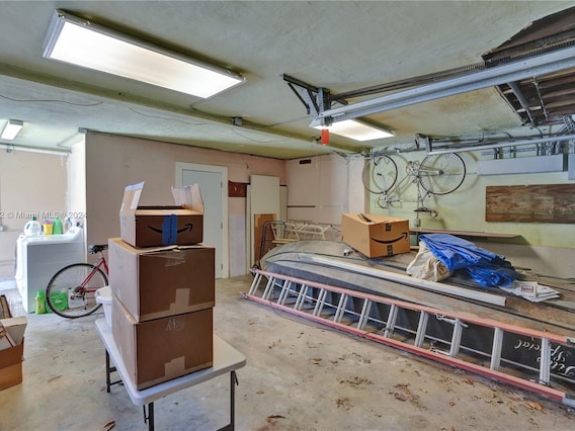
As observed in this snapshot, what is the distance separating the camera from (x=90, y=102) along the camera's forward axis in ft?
9.44

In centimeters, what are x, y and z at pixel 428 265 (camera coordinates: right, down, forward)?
(148, 53, 327)

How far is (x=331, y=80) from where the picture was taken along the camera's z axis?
2.53 m

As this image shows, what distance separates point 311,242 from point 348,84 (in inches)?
110

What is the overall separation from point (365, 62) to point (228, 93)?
124 centimetres

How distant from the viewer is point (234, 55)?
208 cm

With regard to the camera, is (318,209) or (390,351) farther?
(318,209)

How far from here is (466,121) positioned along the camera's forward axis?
12.1 feet

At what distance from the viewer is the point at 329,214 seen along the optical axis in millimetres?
6018

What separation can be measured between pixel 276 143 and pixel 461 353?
11.9ft

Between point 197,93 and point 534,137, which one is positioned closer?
point 197,93

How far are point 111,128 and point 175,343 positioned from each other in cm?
358

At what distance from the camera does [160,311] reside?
130 cm

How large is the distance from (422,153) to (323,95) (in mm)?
2806

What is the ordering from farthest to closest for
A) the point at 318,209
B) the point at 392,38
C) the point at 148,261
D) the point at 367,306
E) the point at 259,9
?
the point at 318,209
the point at 367,306
the point at 392,38
the point at 259,9
the point at 148,261

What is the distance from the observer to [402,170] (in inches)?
204

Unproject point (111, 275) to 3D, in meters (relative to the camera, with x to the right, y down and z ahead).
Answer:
(-0.97, 0.33, 1.67)

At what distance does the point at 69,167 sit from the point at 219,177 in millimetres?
2539

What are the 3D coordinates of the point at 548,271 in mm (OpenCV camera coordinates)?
(3171, 684, 3819)

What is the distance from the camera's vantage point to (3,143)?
187 inches

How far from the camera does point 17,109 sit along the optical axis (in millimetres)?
3059

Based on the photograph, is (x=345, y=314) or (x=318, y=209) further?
(x=318, y=209)

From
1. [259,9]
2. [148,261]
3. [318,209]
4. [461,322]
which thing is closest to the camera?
[148,261]
